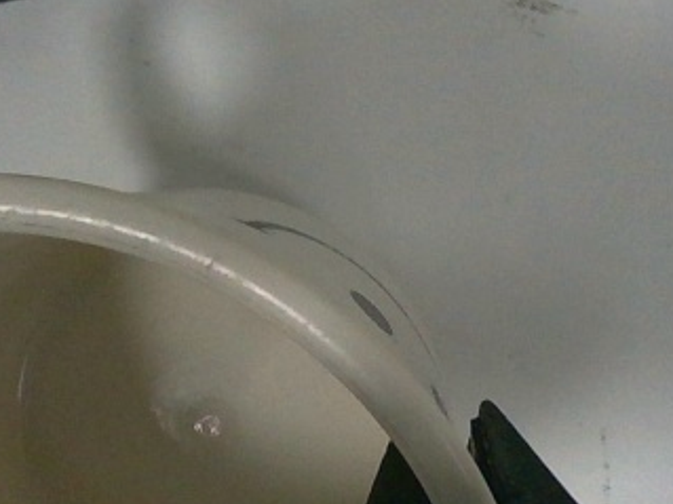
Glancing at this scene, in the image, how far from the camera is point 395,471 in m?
0.084

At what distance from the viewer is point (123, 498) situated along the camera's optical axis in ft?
0.499

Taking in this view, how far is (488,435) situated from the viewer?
0.293 feet

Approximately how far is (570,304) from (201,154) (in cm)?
8.5

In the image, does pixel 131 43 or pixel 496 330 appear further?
pixel 131 43

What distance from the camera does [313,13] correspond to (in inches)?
7.13

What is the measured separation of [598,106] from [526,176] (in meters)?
0.019

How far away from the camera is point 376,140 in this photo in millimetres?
175

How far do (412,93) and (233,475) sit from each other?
0.084 meters

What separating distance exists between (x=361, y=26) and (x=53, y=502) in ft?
0.366

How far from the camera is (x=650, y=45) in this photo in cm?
16.1

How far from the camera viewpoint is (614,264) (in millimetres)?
160

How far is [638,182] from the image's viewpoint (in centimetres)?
16.0

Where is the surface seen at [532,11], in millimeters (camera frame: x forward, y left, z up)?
(168, -40, 49)

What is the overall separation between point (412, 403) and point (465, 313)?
99mm

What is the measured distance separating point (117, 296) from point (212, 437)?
0.101 ft

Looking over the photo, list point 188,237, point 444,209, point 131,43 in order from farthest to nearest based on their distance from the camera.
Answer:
point 131,43
point 444,209
point 188,237

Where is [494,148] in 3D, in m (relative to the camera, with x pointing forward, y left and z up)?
(0.168, -0.032, 0.021)

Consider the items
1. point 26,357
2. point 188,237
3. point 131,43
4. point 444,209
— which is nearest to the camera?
point 188,237

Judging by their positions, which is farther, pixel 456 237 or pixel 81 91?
pixel 81 91

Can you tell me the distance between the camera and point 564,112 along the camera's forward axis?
0.540 feet

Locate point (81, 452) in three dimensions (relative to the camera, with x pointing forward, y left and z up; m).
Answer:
(0.152, 0.046, -0.036)

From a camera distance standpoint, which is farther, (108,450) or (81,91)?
(81,91)
